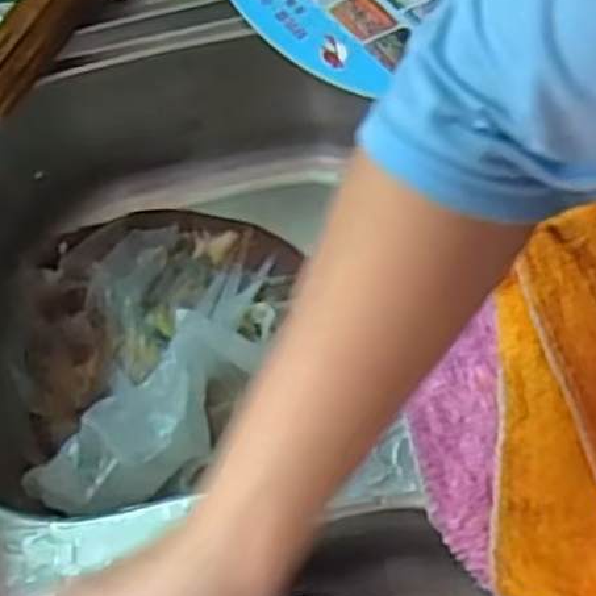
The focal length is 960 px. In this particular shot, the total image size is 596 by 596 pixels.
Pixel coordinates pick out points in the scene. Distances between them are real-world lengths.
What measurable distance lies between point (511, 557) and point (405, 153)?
9.69 inches

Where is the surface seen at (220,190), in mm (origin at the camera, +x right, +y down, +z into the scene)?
(-60, -85, 755)

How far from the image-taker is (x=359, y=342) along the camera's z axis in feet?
1.228

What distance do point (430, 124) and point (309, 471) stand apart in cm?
13.9

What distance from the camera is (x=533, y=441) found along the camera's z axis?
500 millimetres

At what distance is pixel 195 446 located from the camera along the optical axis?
2.116ft

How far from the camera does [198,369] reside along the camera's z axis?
66.2 centimetres

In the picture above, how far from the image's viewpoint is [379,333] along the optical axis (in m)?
0.376

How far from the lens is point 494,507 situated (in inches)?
20.02

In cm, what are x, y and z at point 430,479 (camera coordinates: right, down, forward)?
(7.1, 9.4, 51.9)

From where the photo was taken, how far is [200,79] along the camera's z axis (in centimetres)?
67.4

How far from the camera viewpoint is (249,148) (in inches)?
29.23

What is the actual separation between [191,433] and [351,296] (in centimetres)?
30.3

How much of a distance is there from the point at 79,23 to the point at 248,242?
0.680ft

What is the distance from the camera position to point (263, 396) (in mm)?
377

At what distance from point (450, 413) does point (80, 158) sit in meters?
0.347

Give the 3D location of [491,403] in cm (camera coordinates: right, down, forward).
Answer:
(10.5, 5.6, 52.3)

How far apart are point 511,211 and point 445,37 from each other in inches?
2.93
